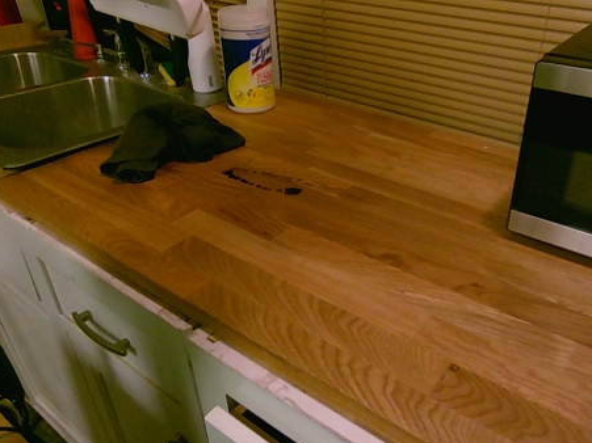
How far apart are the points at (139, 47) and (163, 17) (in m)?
0.122
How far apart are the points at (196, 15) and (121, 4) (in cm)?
13.1
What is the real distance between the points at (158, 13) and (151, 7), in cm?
1.3
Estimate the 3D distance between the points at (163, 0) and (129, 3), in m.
0.070
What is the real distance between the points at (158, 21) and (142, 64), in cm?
12.8
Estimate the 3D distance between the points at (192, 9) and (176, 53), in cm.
8.5
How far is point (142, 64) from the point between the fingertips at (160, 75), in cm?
4.0
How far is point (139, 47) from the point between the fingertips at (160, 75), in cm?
5.4
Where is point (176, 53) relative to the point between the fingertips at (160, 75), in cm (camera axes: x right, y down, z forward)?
4.8, -1.7, -6.5
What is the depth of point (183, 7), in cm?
71.7
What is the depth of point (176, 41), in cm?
77.7
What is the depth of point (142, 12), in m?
0.765
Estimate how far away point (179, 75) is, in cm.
82.2
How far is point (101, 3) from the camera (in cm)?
79.4
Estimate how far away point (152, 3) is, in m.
0.744
